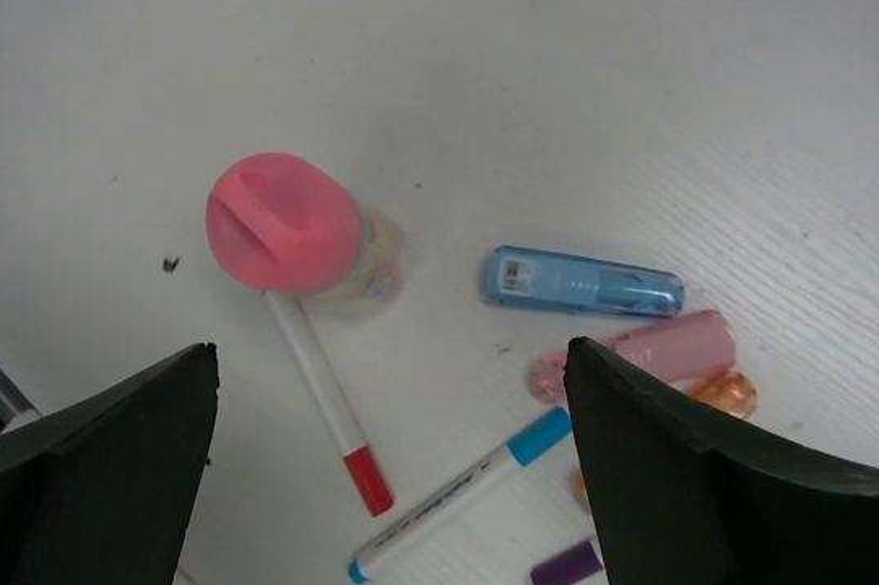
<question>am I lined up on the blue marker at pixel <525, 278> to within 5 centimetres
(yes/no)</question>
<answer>no</answer>
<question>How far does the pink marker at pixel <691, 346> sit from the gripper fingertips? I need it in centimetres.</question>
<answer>17.2 centimetres</answer>
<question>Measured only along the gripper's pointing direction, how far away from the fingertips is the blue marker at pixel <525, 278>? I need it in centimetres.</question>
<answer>9.8 centimetres</answer>
